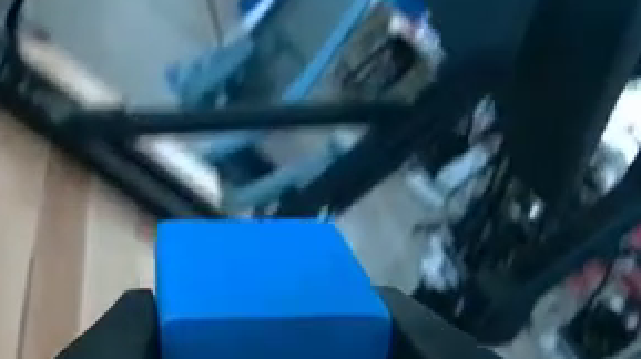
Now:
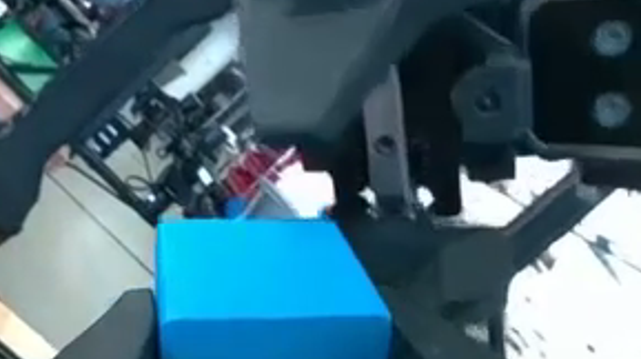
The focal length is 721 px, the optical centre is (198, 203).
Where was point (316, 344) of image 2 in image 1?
moved
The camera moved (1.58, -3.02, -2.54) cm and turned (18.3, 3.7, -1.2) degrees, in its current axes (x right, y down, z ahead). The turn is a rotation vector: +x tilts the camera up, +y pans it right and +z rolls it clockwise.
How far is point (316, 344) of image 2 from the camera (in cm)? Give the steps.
Match in image 1: it moved, so can't triangulate
Depth ≈ 9.3 cm
